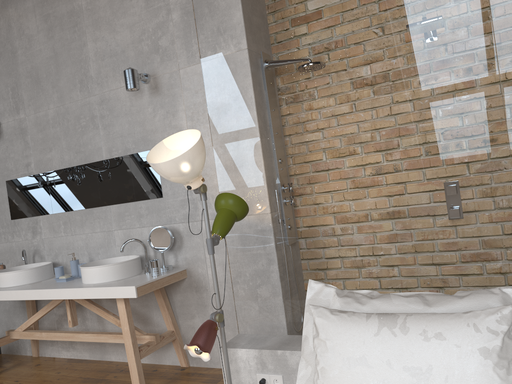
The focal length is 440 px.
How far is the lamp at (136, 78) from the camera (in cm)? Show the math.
Opposite edges: (124, 78), (150, 78)
True span ≈ 19.8 cm
Apparent span = 150 - 124 = 26 px
Distance from the camera = focal length × true span / apparent span = 440 × 19.8 / 26 = 335.1 cm
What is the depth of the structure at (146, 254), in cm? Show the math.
Opposite edges: (120, 248), (150, 271)
True span ≈ 28.9 cm
Apparent span = √((150 - 120)² + (271 - 248)²) = 38 px
Distance from the camera = focal length × true span / apparent span = 440 × 28.9 / 38 = 334.6 cm
